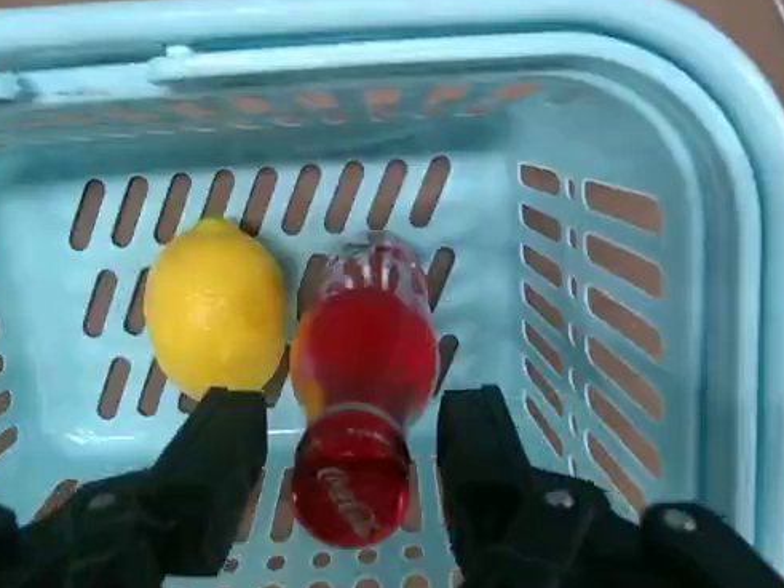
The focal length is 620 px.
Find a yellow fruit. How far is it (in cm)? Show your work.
Pixel: (214, 291)
Endpoints: (145, 317), (284, 296)
Size in the image = sqrt((284 - 145)**2 + (317 - 296)**2) = 141 px
Real size ~ 6.1 cm
Distance from the camera = focal length * real size / size in the image = 620 * 6.1 / 141 = 26.8 cm
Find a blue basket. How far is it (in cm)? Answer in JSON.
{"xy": [586, 162], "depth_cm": 21.2}
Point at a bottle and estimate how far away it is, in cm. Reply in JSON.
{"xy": [360, 454], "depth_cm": 13.4}
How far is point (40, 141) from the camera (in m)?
0.277
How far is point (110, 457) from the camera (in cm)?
33.0
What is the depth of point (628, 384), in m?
0.202
